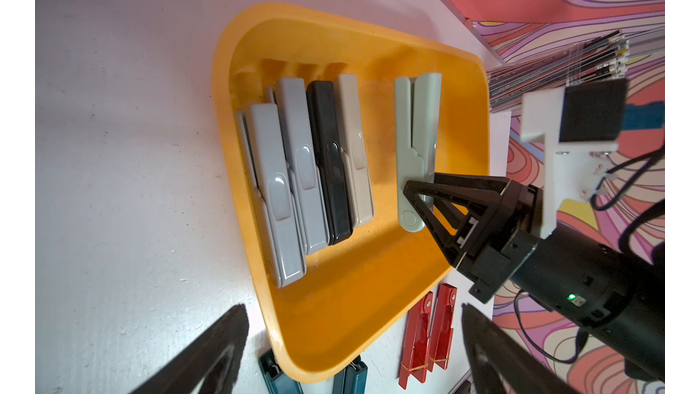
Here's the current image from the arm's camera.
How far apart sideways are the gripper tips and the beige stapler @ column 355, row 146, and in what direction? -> right: 0.5 cm
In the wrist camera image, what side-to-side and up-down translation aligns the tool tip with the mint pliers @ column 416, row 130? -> right: 6.3 cm / up: 4.4 cm
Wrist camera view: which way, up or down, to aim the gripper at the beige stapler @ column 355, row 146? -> up
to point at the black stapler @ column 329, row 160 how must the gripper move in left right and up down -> left: 1.8 cm / up: 2.4 cm
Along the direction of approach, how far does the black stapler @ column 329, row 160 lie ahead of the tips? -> 12.4 cm
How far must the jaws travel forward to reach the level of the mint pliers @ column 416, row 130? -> 14.7 cm
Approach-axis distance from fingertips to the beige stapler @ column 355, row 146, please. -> 14.5 cm
